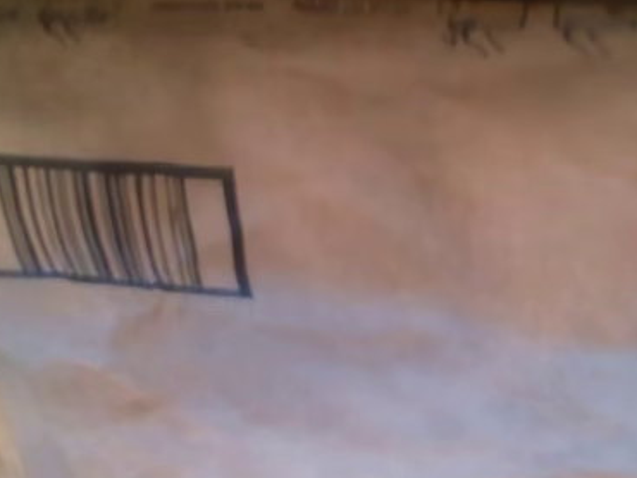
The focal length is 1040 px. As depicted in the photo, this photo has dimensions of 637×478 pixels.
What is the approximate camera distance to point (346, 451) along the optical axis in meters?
0.311

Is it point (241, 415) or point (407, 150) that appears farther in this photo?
point (241, 415)

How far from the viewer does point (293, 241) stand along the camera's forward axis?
0.251 meters

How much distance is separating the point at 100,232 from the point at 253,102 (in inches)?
2.25

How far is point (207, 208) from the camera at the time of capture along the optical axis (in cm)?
25.4

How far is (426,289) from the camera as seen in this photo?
24.9 centimetres

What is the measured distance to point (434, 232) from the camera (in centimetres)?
23.9

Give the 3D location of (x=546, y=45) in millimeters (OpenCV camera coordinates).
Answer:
(48, -41, 219)

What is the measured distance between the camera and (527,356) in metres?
0.257

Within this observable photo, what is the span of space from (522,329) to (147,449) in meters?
0.145

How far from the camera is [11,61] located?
25.6cm

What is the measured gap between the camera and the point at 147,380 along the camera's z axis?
0.309 metres

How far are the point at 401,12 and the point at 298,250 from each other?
0.200 feet

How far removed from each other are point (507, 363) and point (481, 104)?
71 mm

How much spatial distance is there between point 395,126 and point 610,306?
2.55 inches

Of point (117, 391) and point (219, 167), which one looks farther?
point (117, 391)

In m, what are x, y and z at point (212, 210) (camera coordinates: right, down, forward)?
(-0.025, -0.007, 0.253)

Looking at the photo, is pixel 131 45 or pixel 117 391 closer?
pixel 131 45

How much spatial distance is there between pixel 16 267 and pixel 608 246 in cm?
15.4

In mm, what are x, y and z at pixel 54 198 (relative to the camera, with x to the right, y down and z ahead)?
(-66, -10, 266)

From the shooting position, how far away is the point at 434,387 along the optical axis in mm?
275
